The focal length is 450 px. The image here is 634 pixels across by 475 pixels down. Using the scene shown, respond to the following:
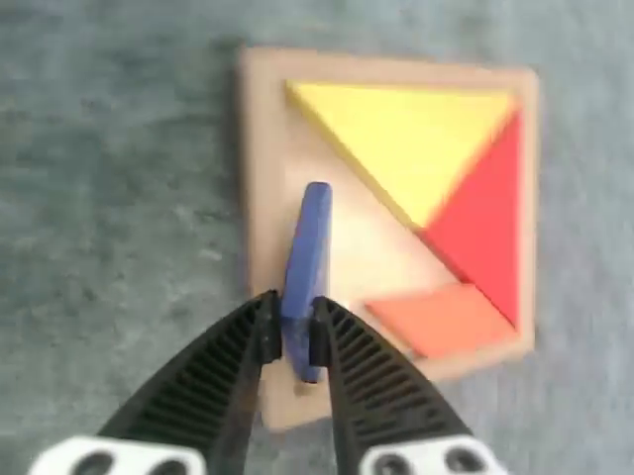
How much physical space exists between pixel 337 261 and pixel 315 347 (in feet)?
0.145

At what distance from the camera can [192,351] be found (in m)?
0.099

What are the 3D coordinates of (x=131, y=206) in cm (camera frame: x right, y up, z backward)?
(-5.6, 0.9, -12.7)

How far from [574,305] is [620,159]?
0.078 metres

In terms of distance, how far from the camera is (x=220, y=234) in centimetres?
13.9

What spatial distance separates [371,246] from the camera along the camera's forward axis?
16.1cm

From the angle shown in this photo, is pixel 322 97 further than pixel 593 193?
No

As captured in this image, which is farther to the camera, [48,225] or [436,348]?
[436,348]

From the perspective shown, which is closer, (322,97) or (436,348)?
(322,97)

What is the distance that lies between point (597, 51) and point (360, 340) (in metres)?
0.194

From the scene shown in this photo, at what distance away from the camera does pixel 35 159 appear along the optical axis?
11.6 cm

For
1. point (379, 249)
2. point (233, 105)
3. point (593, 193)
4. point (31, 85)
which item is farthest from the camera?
point (593, 193)

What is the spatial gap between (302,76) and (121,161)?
58 millimetres

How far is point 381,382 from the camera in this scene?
0.307 ft

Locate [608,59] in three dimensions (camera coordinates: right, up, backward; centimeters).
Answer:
(13.6, 8.6, -21.5)

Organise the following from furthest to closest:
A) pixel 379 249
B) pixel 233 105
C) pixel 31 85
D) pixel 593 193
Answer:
pixel 593 193 → pixel 379 249 → pixel 233 105 → pixel 31 85

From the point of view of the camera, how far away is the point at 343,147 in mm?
144

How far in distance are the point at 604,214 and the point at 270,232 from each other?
0.179 metres

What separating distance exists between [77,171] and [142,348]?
53 millimetres

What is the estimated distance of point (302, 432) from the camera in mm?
159

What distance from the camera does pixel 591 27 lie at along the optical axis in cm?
20.7

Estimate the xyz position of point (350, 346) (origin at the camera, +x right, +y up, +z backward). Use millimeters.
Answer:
(6, -26, -106)

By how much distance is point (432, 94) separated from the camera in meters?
0.157
